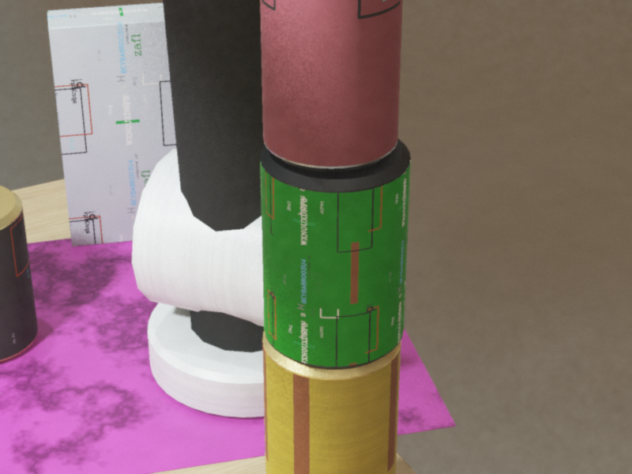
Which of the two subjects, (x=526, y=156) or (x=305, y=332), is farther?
(x=526, y=156)

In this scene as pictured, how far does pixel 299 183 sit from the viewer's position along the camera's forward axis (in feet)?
2.064

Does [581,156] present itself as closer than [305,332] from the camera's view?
No

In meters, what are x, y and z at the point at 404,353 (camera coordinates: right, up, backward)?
(0.062, -0.082, -0.943)

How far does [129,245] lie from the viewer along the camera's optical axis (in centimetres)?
107.2

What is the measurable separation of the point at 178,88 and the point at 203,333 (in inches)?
7.06

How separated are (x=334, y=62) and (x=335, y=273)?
0.107 m

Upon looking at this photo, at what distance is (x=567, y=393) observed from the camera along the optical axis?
2.028 metres

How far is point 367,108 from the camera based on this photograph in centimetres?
61.6

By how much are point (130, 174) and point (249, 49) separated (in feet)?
1.002

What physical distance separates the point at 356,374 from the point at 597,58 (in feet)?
8.520

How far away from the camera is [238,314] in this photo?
0.865 m

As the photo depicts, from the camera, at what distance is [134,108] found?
3.346 feet

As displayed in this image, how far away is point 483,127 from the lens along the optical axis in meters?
2.830

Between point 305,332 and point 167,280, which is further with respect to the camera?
point 167,280

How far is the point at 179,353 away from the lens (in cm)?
88.3

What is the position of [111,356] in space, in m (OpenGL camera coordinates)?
(-0.144, -0.084, -0.940)
